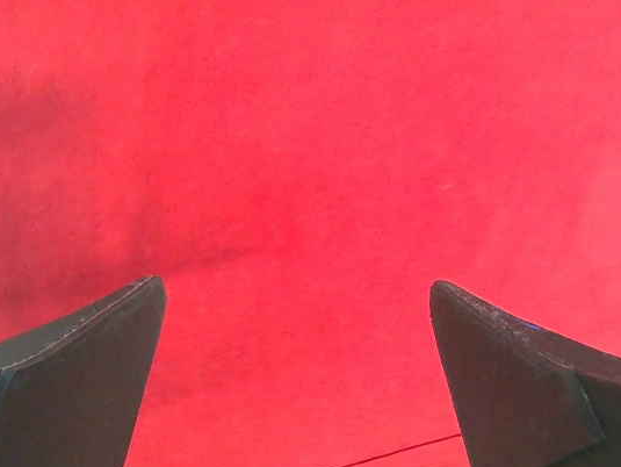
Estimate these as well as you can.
The camera sees pixel (246, 278) at a depth of 203 millimetres.
The camera sees pixel (448, 203) at a depth of 224 millimetres.
The camera sees pixel (6, 414) at a depth of 70 millimetres.
